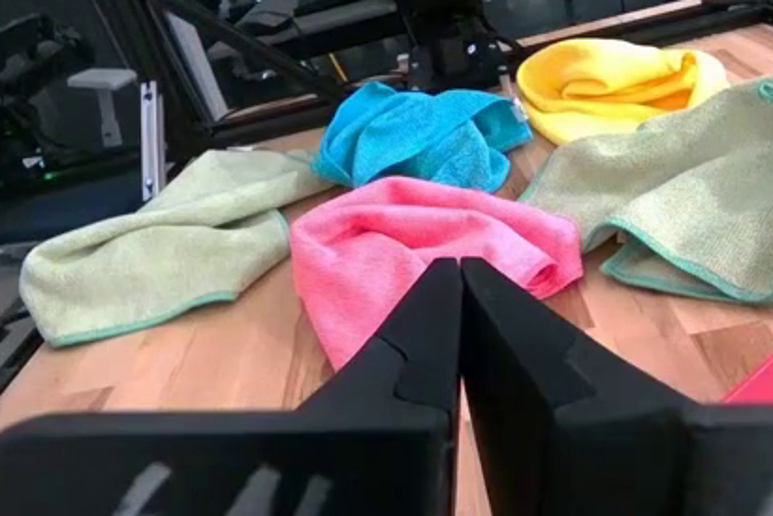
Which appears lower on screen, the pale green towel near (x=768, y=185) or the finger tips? The finger tips
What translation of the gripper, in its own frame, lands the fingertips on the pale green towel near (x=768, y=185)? Right 21.4 centimetres; down 7.9 centimetres; forward 25.5 centimetres
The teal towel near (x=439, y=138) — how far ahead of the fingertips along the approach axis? 41.4 centimetres
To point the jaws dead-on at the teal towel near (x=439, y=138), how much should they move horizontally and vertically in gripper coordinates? Right 1.8 centimetres; down 9.6 centimetres
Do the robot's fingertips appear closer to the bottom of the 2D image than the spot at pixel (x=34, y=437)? No
